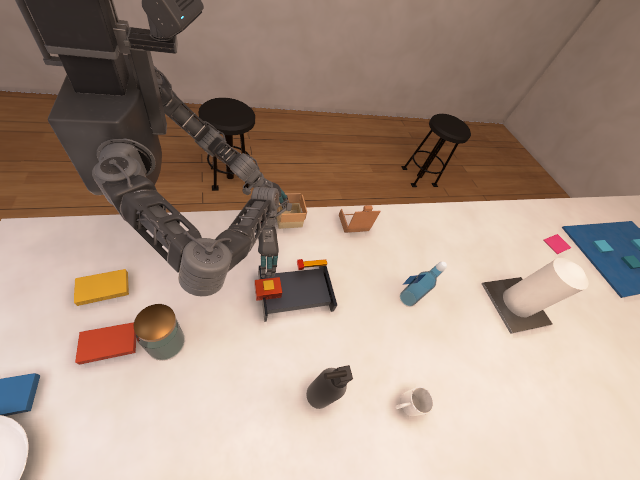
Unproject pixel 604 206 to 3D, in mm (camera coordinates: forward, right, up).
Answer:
(2179, 2100, 247)

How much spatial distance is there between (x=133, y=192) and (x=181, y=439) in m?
0.747

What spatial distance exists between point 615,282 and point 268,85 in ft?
11.375

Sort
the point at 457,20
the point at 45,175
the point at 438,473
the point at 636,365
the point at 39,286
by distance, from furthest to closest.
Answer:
the point at 457,20 → the point at 45,175 → the point at 636,365 → the point at 39,286 → the point at 438,473

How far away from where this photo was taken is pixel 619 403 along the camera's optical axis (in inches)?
50.04

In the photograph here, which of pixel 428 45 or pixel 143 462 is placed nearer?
pixel 143 462

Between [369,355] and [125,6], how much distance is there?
337.6 cm

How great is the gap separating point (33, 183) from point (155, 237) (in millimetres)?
2542

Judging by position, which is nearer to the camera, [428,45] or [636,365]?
[636,365]

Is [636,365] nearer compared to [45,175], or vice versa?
[636,365]

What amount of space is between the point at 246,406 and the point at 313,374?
0.249 metres

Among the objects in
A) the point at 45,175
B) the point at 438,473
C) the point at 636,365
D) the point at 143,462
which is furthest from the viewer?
the point at 45,175

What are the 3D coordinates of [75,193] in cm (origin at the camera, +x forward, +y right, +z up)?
(234.3, -194.0, 36.9)

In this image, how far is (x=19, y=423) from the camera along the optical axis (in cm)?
83.9

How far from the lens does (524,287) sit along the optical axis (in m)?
1.342

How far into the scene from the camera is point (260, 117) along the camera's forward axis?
11.303 feet

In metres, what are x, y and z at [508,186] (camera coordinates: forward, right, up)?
(3.695, 2.359, 0.670)

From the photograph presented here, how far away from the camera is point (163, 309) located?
885mm

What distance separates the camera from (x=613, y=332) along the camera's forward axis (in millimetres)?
1495

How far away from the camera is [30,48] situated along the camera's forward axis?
2.617 metres

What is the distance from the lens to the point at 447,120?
291.8cm

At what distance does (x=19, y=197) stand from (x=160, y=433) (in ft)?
7.872

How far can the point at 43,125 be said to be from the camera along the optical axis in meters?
2.682
